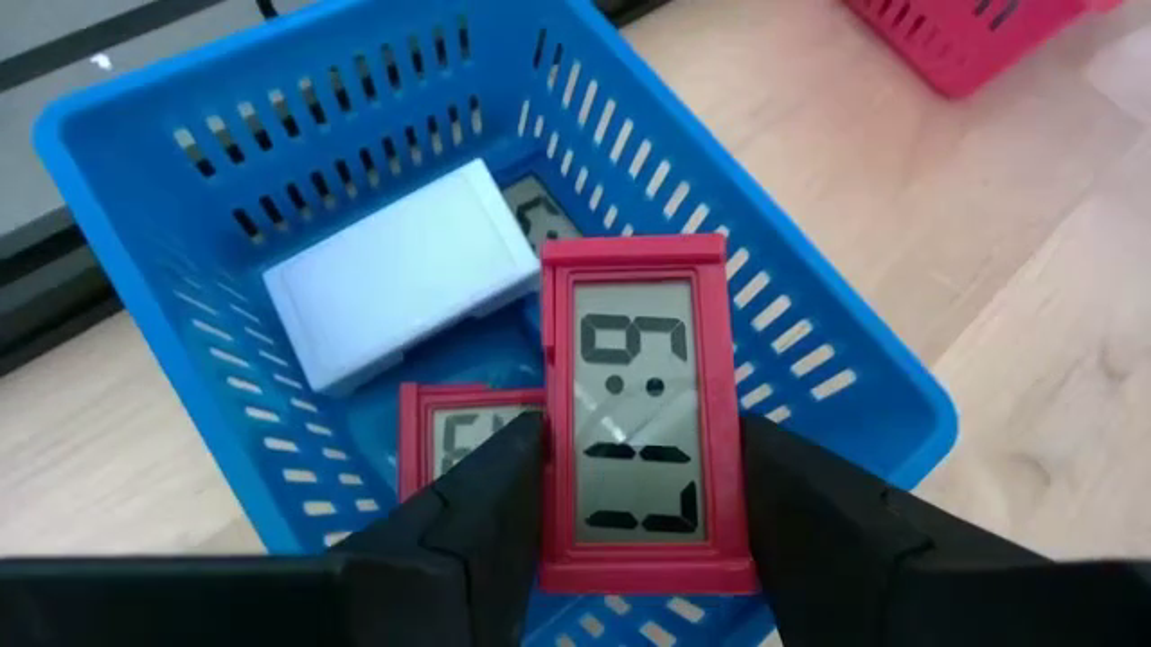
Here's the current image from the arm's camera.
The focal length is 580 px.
I'm curious how wide the red timer at pixel (644,518) is. [mm]
31 millimetres

How far is it from the red timer at pixel (644,518) over to the red clock at pixel (454,414)? [mm]
55 millimetres

How long do you think the red timer at pixel (644,518) is? [mm]
58 millimetres

Guess how far the red clock at pixel (454,414) is from the lens. [mm]
129 millimetres

Camera distance of the blue bin? [mm]
128 millimetres

